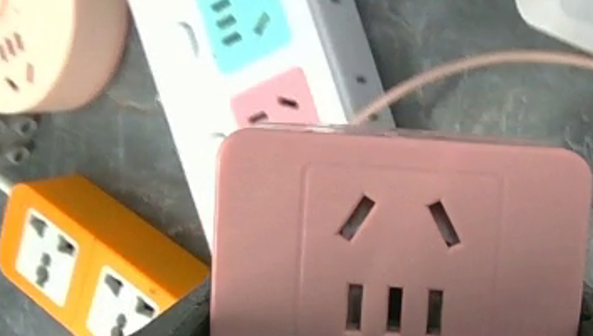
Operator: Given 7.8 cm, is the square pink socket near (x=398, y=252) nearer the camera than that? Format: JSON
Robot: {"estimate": false}
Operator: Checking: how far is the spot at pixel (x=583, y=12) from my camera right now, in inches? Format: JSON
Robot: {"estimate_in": 7.5}
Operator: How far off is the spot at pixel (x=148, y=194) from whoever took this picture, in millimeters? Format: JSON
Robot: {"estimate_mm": 339}
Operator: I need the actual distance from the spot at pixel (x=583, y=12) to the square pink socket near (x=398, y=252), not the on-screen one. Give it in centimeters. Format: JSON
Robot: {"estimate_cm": 11.4}
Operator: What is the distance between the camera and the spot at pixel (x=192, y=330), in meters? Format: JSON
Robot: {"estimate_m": 0.112}
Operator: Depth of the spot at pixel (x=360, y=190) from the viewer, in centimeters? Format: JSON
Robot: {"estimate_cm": 11.2}
